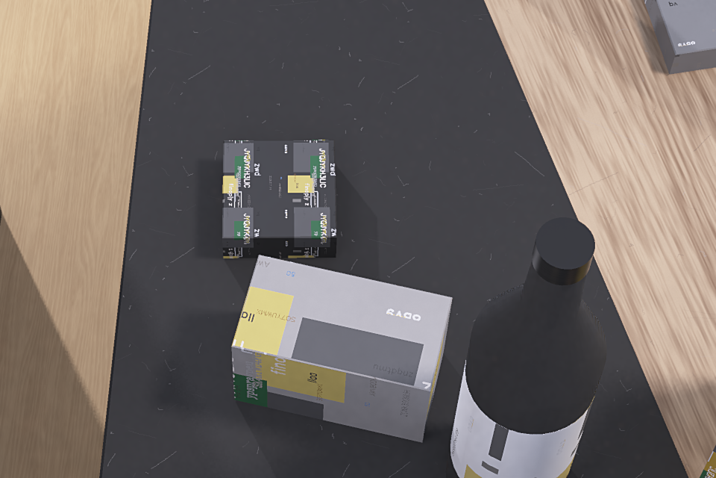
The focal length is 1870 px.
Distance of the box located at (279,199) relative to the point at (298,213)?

0.02 metres

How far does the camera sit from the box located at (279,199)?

1.26 metres

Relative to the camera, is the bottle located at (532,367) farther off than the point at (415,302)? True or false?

False

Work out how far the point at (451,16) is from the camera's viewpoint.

1.38 metres

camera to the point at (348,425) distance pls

1.21 metres

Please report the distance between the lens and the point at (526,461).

1.09 metres

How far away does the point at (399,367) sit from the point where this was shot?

1.15 metres

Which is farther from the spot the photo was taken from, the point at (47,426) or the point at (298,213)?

The point at (47,426)

